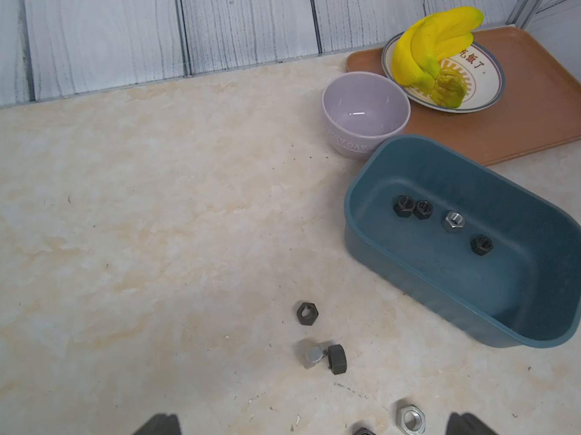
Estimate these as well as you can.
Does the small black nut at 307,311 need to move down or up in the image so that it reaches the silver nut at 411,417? Down
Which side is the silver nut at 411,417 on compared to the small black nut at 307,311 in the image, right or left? Right
